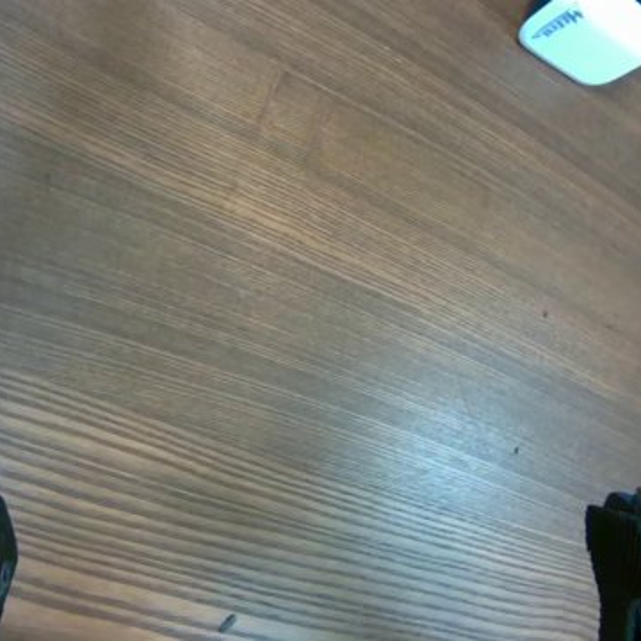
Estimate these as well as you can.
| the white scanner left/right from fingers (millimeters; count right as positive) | 196 |
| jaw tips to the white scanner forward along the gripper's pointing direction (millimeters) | 364 |
